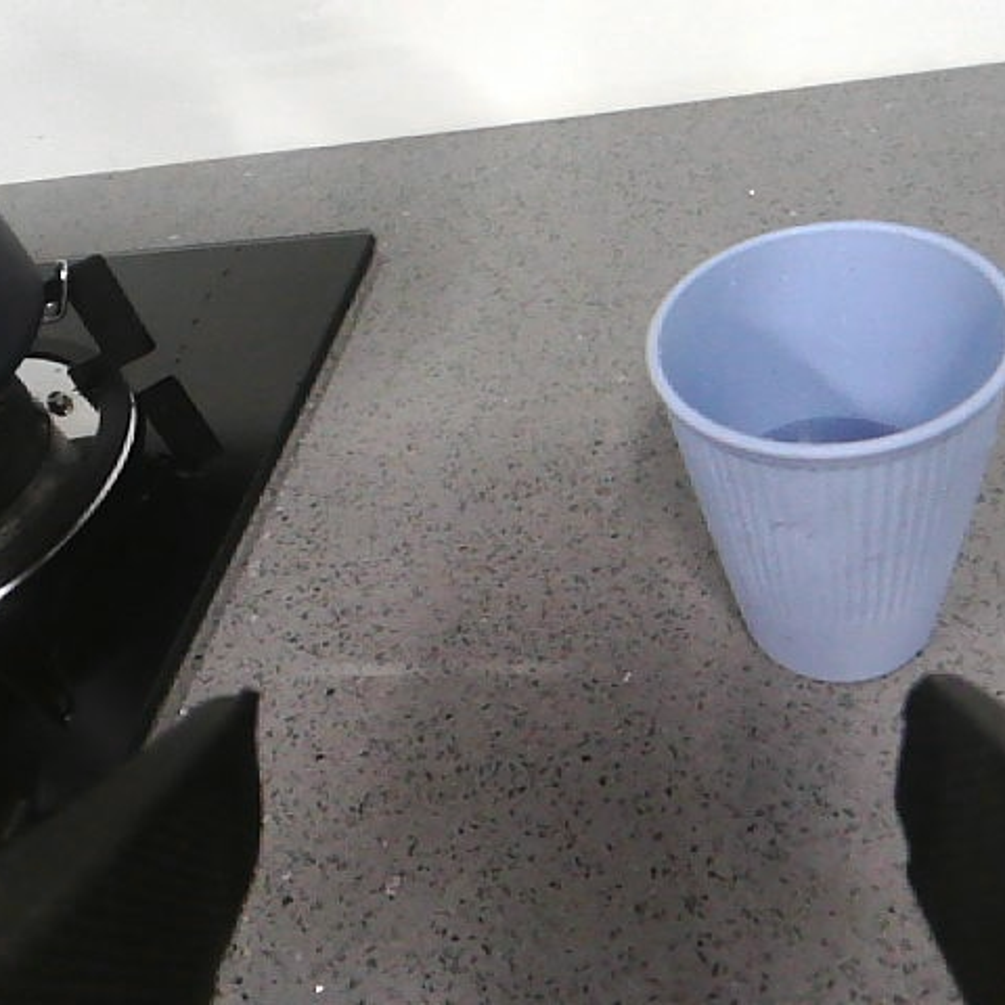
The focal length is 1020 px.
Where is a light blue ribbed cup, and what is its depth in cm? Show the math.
Pixel: (836, 361)
Endpoints: (747, 624), (873, 222)
Span in the image = √((873 - 747)² + (624 - 222)²) = 421 px
Real span ≈ 11.1 cm
Depth = focal length × real span / span in the image = 1020 × 11.1 / 421 = 26.9 cm
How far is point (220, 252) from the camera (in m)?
0.511
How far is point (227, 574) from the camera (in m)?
0.368
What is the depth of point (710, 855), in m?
0.263
